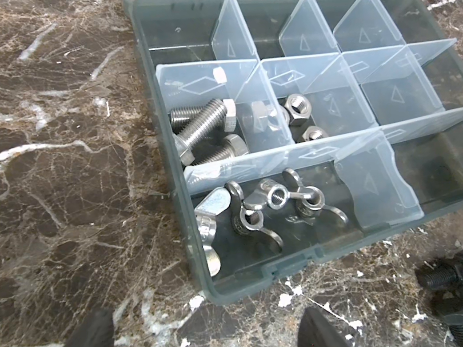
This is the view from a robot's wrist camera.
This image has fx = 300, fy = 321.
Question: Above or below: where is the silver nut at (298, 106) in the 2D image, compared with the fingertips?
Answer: Above.

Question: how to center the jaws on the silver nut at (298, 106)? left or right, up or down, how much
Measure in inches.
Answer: Right by 3.3 in and up by 0.1 in.

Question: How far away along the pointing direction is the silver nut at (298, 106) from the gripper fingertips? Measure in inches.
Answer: 7.7 in.

